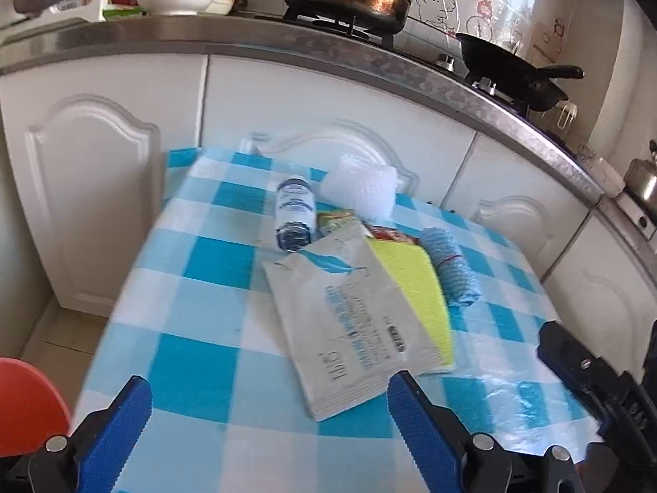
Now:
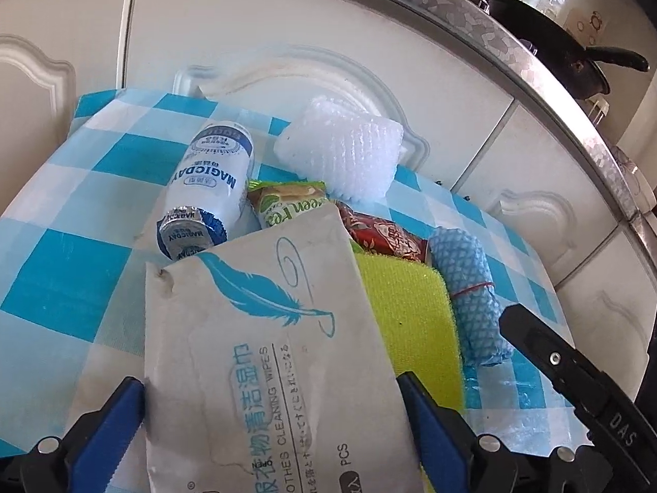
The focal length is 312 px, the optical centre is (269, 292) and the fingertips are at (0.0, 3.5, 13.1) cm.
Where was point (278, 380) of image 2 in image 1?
[349, 297]
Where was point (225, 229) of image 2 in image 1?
[311, 234]
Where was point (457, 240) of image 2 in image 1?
[436, 233]
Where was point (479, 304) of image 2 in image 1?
[452, 267]
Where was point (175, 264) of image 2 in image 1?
[284, 257]
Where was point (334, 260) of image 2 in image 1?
[362, 244]
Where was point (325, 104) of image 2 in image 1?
[348, 160]
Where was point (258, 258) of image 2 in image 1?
[327, 248]
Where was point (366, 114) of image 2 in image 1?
[374, 163]
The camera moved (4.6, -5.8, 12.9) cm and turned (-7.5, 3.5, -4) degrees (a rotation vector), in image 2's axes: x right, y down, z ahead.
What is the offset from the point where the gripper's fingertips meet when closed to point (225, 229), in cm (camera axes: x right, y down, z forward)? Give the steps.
In image 1: (311, 234)
Lens distortion: small
Corrected for the turn = (311, 234) rotated by (7.5, -3.5, 4) degrees = (298, 194)
Parallax in x = 298 − 225 = 73 px
Pixels from centre = 298 − 269 = 29 px
Depth = (focal length × move right − pixels from centre × move ahead) / parallax = (312 × 4.6 − 29 × 12.9) / 73 = (1435.2 − 374.1) / 73 = 1061.1 / 73 = 14.5 cm
Right of the camera = (x − centre x) × depth / focal length = (225 − 269) × 14.5 / 312 = -2.0 cm
Down from the camera = (y − centre y) × depth / focal length = (229 − 292) × 14.5 / 312 = -2.9 cm
Offset = (right, down, depth) − fingertips = (-2.0, -2.9, 14.5) − (0.0, 3.5, 13.1) = (-2.0, -6.4, 1.4) cm
Between the fingers? no
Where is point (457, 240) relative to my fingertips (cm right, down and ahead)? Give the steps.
In image 1: (436, 233)
Lens distortion: significant, but it mostly cancels in the depth
Corrected for the turn = (436, 233) rotated by (7.5, -3.5, 4) degrees = (422, 203)
Parallax in y = 203 − 240 = -37 px
Pixels from centre = 203 − 292 = -89 px
Depth = (focal length × move down − pixels from centre × move ahead) / parallax = (312 × (-5.8) − (-89) × 12.9) / (-37) = (-1809.6 − (-1148.1)) / (-37) = -661.5 / (-37) = 17.9 cm
Right of the camera ≈ 12.6 cm
Down from the camera ≈ -3.4 cm
Offset = (right, down, depth) − fingertips = (12.6, -3.4, 17.9) − (0.0, 3.5, 13.1) = (12.6, -6.9, 4.8) cm
Between the fingers? no
